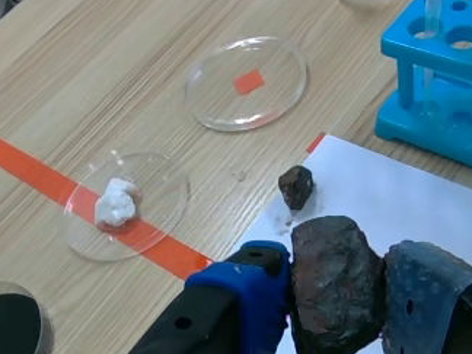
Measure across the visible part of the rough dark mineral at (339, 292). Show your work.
Physical span ≈ 2.2 cm
Opposite edges: (293, 292), (383, 292)
Apparent span = 383 − 293 = 90 px
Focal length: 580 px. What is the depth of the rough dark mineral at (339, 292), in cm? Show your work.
Depth = focal length × physical span / apparent span = 580 × 2.2 / 90 = 14.2 cm
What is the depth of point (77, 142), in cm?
43.8
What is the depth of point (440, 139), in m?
0.339
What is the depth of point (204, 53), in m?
0.456
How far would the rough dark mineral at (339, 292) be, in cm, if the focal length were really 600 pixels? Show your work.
Depth = focal length × physical span / apparent span = 600 × 2.2 / 90 = 14.7 cm
